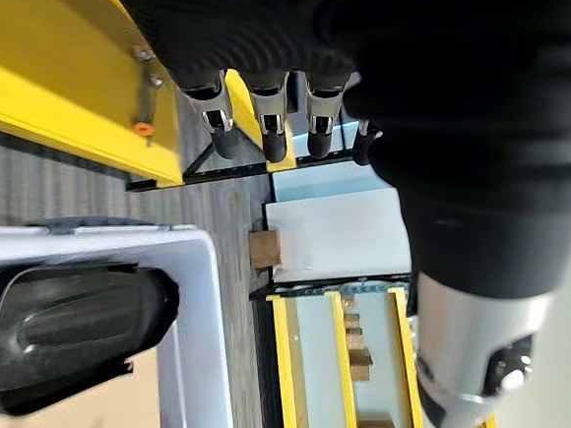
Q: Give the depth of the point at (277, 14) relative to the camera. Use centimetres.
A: 7
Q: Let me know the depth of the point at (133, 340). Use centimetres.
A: 36
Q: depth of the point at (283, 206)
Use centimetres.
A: 179
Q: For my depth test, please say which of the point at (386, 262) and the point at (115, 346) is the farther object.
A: point at (386, 262)
